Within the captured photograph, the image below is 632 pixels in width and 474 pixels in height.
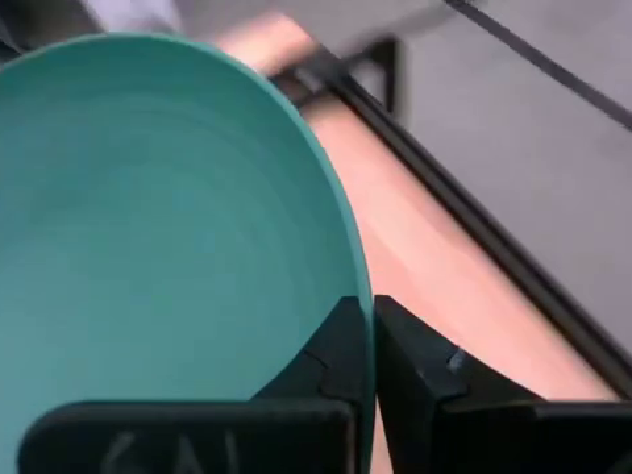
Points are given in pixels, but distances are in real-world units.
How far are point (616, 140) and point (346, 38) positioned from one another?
1145mm

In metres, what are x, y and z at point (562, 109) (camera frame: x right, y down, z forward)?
(0.906, -0.466, 1.549)

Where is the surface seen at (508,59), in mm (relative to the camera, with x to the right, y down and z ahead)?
(779, -714, 1712)

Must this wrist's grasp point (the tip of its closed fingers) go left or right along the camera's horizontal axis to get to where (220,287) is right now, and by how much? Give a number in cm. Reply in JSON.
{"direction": "left", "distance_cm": 4.6}

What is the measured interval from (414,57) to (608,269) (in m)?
1.109

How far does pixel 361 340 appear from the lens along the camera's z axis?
0.259ft

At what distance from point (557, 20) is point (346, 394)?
222.7cm

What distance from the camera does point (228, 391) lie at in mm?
140

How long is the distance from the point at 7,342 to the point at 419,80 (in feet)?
5.805

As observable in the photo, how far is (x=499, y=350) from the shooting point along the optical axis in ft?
1.038

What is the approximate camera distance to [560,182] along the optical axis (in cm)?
139.8

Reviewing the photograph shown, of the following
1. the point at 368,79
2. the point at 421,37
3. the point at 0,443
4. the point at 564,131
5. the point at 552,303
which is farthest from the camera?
the point at 421,37

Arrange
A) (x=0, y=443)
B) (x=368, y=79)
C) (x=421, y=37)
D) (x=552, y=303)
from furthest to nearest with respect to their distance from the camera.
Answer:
(x=421, y=37) → (x=368, y=79) → (x=552, y=303) → (x=0, y=443)

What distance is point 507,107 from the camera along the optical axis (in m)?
1.589

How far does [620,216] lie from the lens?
131.1 centimetres

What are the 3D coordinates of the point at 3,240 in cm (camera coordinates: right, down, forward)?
(-12.8, 0.1, 17.5)

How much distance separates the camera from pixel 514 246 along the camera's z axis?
0.340 m

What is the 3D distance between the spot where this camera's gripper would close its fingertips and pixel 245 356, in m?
0.052

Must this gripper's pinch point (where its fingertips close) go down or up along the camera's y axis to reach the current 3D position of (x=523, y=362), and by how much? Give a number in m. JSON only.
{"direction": "down", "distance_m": 0.073}

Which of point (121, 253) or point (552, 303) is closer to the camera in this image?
point (121, 253)

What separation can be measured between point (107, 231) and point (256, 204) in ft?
0.222

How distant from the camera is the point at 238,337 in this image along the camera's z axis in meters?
0.144

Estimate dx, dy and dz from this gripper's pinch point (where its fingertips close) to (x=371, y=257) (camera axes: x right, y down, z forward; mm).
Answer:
(36, -2, 261)

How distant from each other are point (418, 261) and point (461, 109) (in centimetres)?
142.7

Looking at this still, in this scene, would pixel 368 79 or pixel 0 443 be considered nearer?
pixel 0 443

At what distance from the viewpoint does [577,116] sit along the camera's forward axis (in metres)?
1.528

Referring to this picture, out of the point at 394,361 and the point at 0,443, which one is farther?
the point at 0,443
